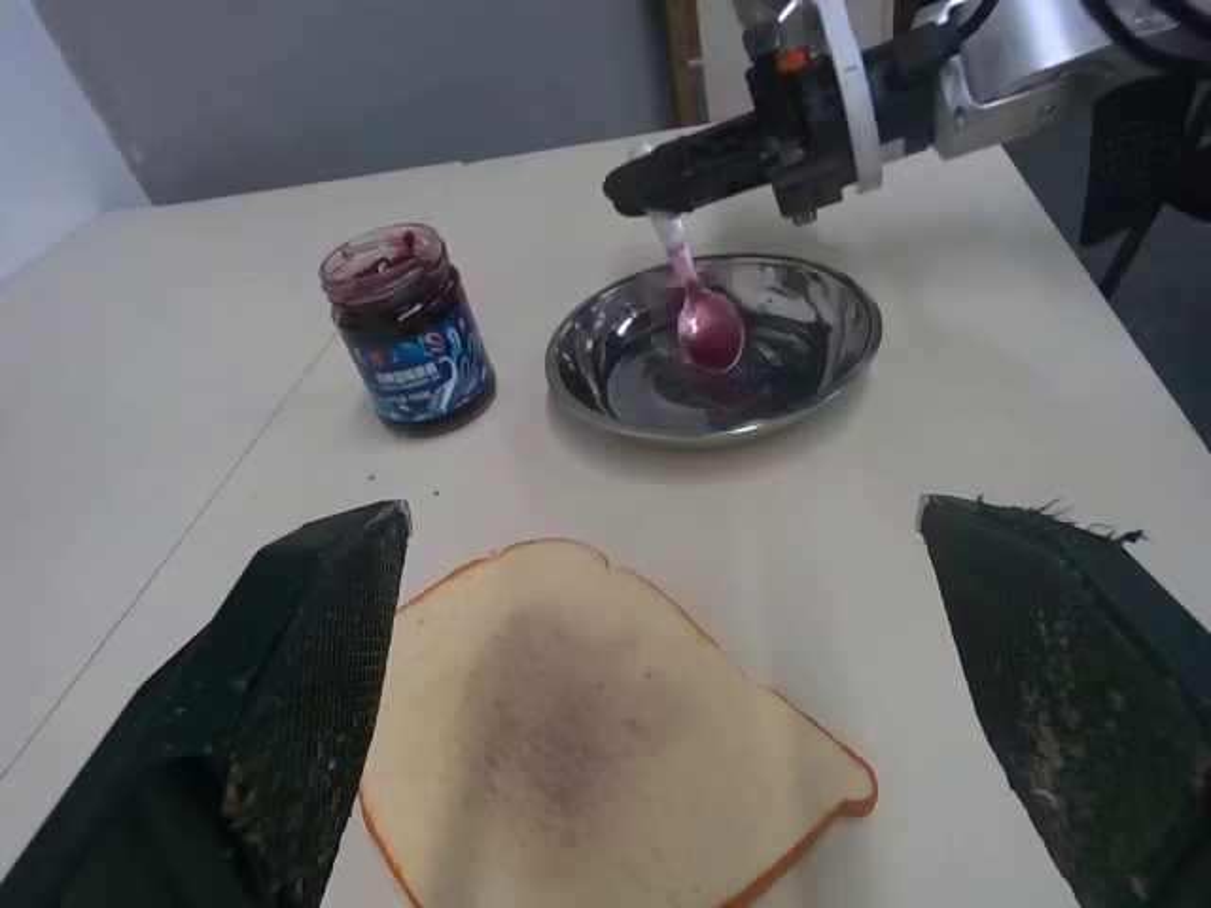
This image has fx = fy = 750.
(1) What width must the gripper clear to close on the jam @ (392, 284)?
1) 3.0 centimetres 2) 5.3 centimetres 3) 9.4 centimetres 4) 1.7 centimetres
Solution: 2
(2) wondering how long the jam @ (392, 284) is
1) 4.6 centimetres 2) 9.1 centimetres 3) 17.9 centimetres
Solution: 2
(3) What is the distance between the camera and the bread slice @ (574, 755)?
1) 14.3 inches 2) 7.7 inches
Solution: 2
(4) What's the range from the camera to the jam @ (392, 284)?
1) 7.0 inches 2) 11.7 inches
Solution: 2
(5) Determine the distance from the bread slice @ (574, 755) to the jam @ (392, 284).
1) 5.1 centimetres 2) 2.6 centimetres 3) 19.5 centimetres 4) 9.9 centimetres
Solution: 3
